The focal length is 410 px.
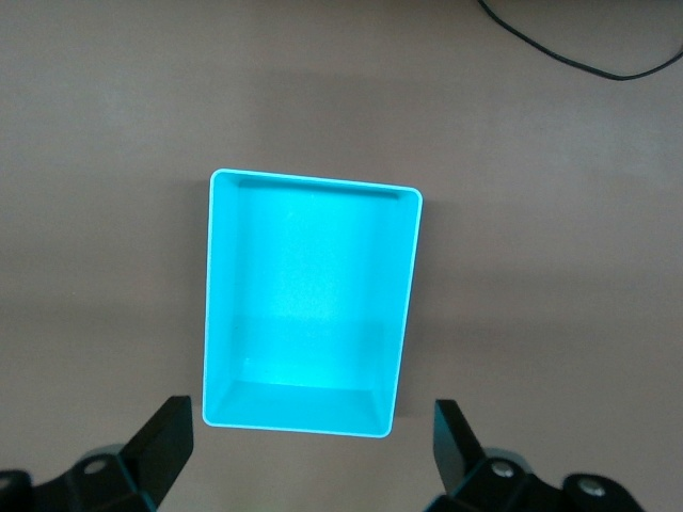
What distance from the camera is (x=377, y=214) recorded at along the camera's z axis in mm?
569

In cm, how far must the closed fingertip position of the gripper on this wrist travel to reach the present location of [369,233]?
42.3

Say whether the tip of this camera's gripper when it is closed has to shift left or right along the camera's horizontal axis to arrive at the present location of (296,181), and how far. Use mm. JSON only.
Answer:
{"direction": "left", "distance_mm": 47}

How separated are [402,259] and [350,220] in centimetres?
10.7

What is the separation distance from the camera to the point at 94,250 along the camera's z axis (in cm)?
56.8

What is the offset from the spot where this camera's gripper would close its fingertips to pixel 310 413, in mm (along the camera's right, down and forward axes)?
(-35, 148, 385)

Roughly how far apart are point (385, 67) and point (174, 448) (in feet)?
1.700

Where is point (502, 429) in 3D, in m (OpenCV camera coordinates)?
(0.246, 0.267, 0.638)

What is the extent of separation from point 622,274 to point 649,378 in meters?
0.176

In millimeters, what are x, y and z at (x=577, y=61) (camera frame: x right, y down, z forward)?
(309, -260, 540)

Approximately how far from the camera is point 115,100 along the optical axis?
53.3 cm

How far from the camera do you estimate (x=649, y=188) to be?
0.575 metres

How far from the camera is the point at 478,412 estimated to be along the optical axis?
0.631 m

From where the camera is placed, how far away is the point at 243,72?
53.1cm

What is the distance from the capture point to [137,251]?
0.571 meters

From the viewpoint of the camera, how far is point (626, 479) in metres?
0.662

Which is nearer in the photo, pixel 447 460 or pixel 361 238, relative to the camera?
pixel 447 460

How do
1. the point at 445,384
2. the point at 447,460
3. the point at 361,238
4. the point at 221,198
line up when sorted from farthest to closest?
the point at 445,384
the point at 361,238
the point at 221,198
the point at 447,460

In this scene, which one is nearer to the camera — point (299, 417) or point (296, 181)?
point (296, 181)

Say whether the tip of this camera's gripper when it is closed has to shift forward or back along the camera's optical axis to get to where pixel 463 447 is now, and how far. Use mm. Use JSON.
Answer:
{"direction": "back", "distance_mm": 48}

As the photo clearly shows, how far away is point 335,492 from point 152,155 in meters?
0.573

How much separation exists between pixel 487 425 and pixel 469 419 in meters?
0.031

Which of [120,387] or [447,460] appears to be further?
[120,387]

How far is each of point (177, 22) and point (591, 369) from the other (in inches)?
29.89

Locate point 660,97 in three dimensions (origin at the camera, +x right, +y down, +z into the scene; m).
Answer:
(0.426, -0.216, 0.552)

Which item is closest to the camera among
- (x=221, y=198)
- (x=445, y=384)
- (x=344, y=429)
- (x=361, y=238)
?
(x=221, y=198)

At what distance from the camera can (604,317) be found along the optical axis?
0.609 metres
